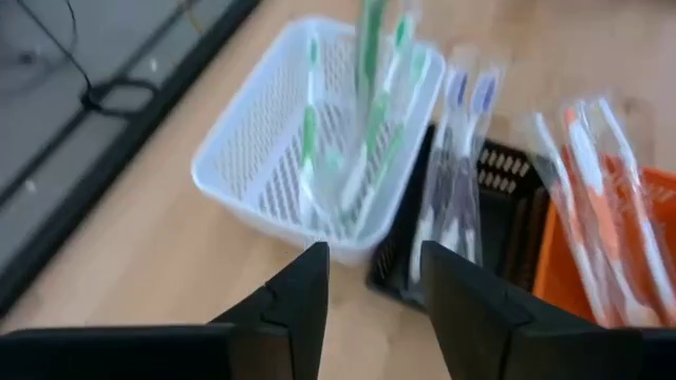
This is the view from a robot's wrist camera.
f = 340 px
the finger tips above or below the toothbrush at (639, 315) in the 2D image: above
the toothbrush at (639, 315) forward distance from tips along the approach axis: 0.102 meters
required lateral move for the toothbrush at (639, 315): right
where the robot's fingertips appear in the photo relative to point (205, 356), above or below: above
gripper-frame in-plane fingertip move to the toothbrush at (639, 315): 0.203 meters to the right, 0.109 meters down
